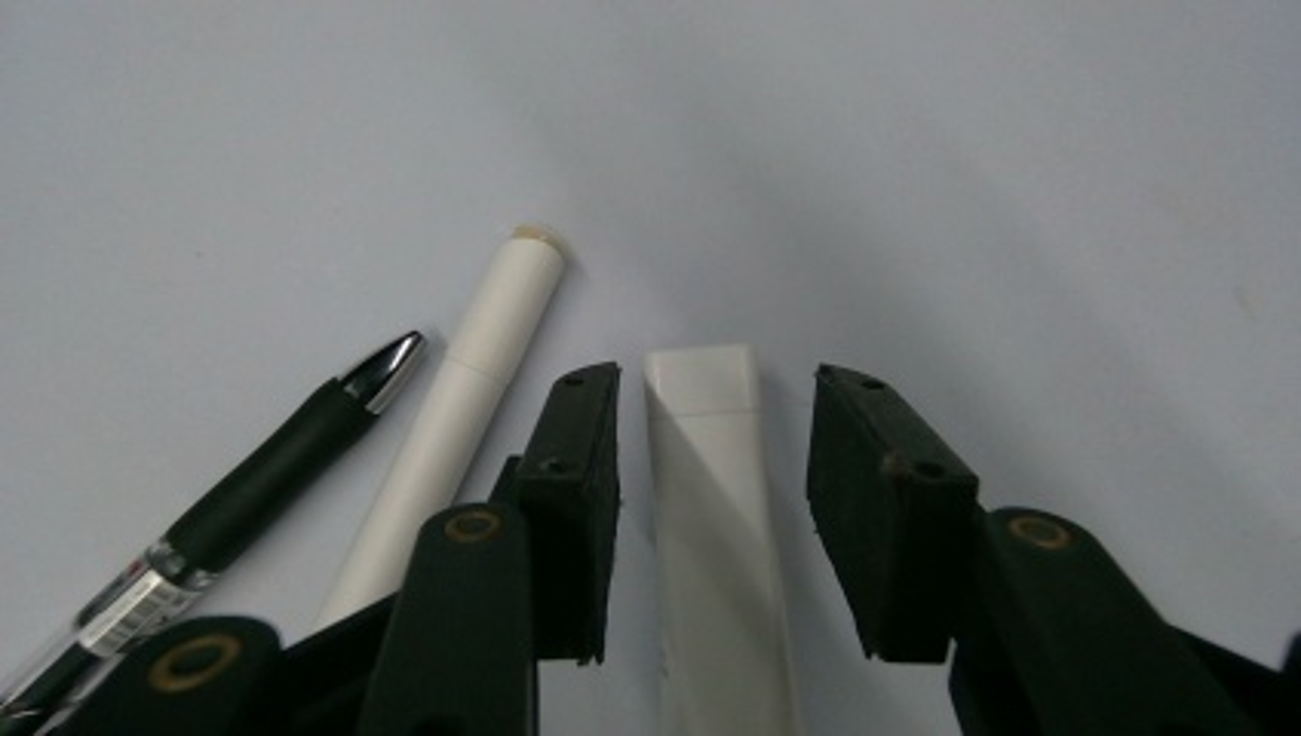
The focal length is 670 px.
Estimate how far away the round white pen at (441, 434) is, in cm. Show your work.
Actual span ≈ 1.3 cm
Edge pixels: (413, 420), (476, 452)
Apparent span = sqrt((476 - 413)^2 + (452 - 420)^2) = 71 px
Distance from the camera = focal length * actual span / apparent span = 670 * 1.3 / 71 = 12.3 cm
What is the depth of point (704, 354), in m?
0.120
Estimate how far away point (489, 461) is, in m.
0.128
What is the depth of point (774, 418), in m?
0.132
